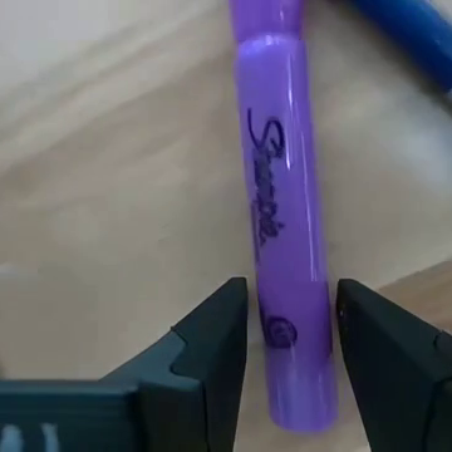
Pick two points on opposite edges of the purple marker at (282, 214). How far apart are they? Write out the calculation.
Physical size ≈ 1.6 cm
Edge pixels: (252, 217), (319, 211)
Apparent size = √((319 - 252)² + (217 - 211)²) = 67 px
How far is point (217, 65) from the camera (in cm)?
9.8
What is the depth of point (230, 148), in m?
0.10
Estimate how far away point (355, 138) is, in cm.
10.0
